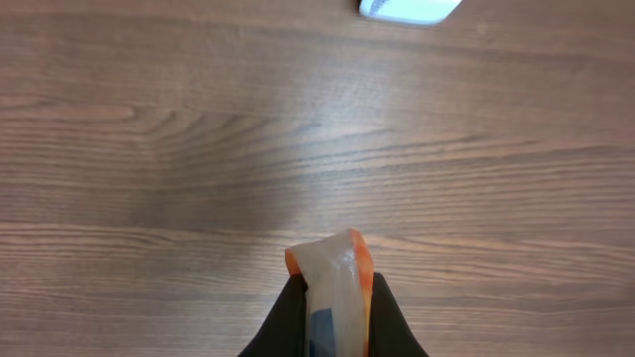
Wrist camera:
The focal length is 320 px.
point (403, 53) distance to camera = 34.0cm
point (84, 20) z-depth = 30.3cm
point (78, 253) depth estimate = 32.9cm
point (502, 59) depth (from camera) = 35.3cm
point (76, 318) depth = 33.7cm
farther from lens, point (452, 82) or point (343, 276) = point (452, 82)
